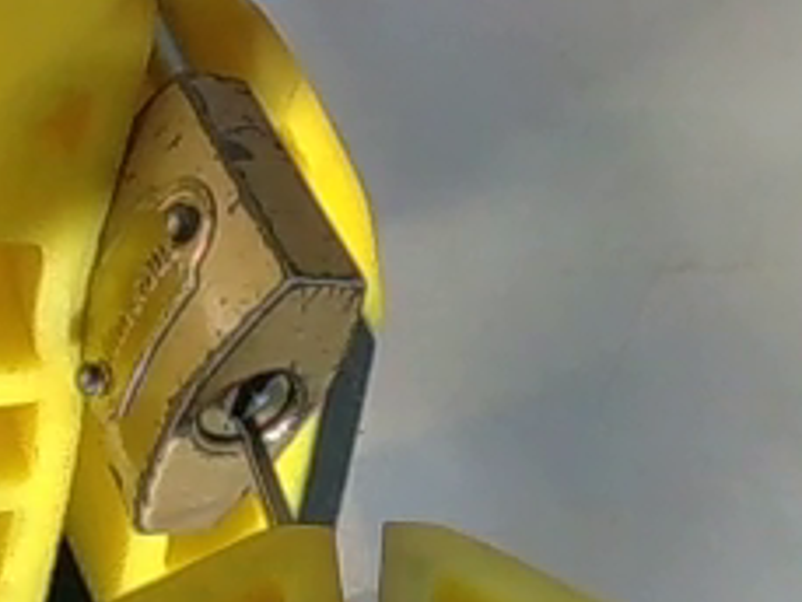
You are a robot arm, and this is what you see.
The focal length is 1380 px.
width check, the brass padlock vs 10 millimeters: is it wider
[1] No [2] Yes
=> 2
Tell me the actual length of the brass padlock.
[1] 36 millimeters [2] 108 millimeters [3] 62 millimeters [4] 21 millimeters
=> 1
